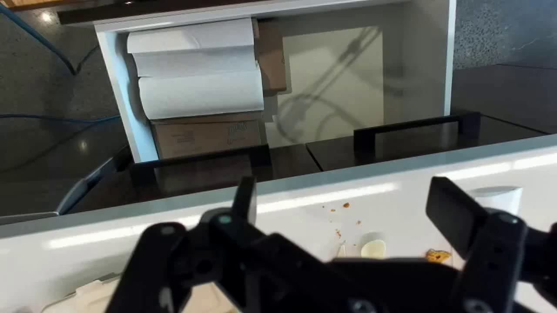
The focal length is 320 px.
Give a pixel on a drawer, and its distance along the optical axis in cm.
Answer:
(330, 87), 91.5 cm

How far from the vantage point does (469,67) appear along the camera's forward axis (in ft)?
4.397

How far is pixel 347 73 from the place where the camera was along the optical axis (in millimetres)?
908

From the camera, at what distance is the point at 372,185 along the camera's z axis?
1.363 ft

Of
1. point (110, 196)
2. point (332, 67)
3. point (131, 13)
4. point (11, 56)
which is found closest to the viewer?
point (110, 196)

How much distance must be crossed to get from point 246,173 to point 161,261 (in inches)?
16.39

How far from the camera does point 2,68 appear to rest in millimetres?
1140

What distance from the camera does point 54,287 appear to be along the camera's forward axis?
1.357ft

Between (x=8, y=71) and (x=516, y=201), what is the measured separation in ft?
4.994

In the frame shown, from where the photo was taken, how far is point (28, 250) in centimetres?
39.5

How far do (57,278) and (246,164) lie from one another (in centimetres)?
29.9

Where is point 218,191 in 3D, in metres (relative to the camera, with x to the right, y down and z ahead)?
(-0.084, 0.045, 0.427)

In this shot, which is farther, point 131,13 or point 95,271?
point 131,13

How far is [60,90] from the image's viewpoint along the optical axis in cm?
118.0

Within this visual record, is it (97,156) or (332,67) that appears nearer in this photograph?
(97,156)

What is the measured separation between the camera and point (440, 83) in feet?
2.324

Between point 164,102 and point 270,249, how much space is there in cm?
65.0

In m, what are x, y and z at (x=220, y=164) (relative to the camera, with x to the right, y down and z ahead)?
(-0.103, 0.012, 0.546)
